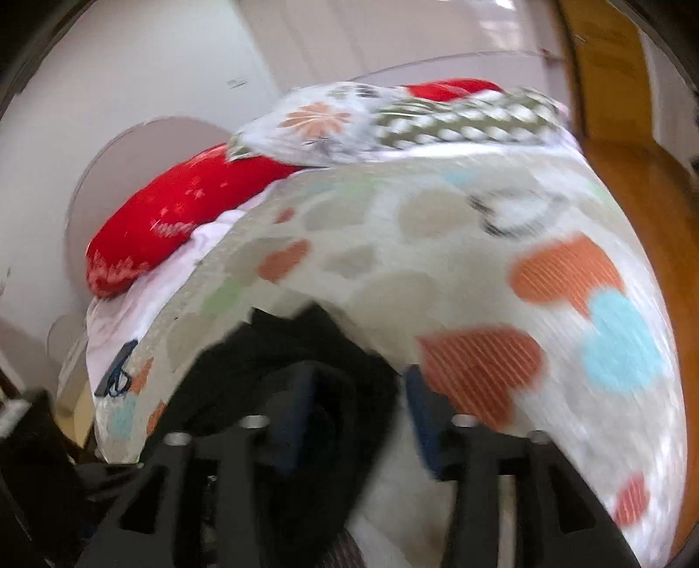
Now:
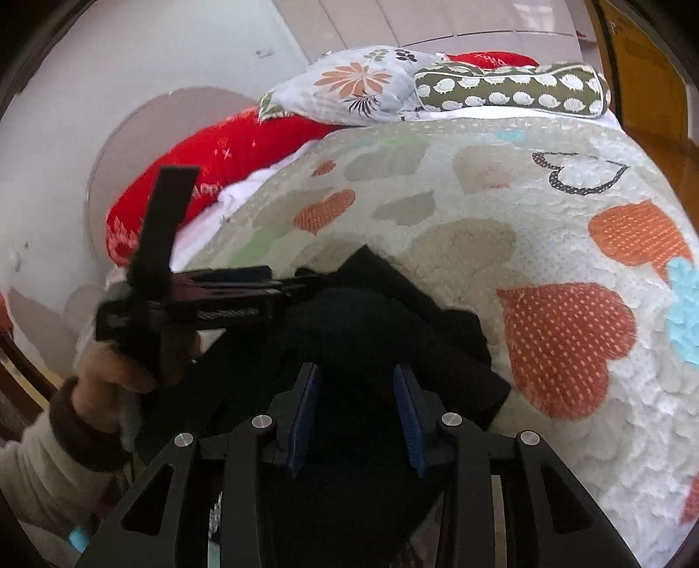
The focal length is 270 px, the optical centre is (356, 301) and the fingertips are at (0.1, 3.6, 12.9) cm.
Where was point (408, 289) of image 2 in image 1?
[343, 341]
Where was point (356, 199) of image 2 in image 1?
[311, 250]
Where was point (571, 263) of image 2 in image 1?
[488, 307]
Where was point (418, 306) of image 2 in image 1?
[351, 356]
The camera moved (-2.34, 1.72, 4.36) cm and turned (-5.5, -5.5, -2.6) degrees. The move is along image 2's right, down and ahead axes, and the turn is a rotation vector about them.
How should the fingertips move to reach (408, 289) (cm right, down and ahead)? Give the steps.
In image 1: (343, 341)
Lens distortion: small
Corrected for the turn = (343, 341) rotated by (5.5, 5.5, 2.6) degrees = (368, 315)
Parallax in x = 368 − 408 = -40 px
Pixels from centre = 368 − 356 = 12 px
Depth = (focal length × move right − pixels from centre × move ahead) / parallax = (270 × (-2.34) − 12 × 4.36) / (-40) = (-631.8 − 52.32) / (-40) = -684.12 / (-40) = 17.1 cm
Right of the camera = (x − centre x) × depth / focal length = (408 − 356) × 17.1 / 270 = 3.3 cm
Down from the camera = (y − centre y) × depth / focal length = (289 − 301) × 17.1 / 270 = -0.8 cm
From the fingertips = (right, down, depth) − fingertips = (3.3, -0.8, 17.1) − (0.1, 3.6, 12.9) = (3.2, -4.4, 4.2) cm
Between the fingers? no
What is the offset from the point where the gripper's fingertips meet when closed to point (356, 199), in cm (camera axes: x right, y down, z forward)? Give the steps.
In image 1: (311, 250)
Lens distortion: too large to triangulate
Depth ≈ 30.9 cm
Right of the camera ≈ 0.1 cm
Down from the camera ≈ -12.3 cm
From the fingertips = (right, down, depth) − fingertips = (0.1, -12.3, 30.9) − (0.1, 3.6, 12.9) = (0.0, -15.9, 18.0) cm
Between the fingers? no
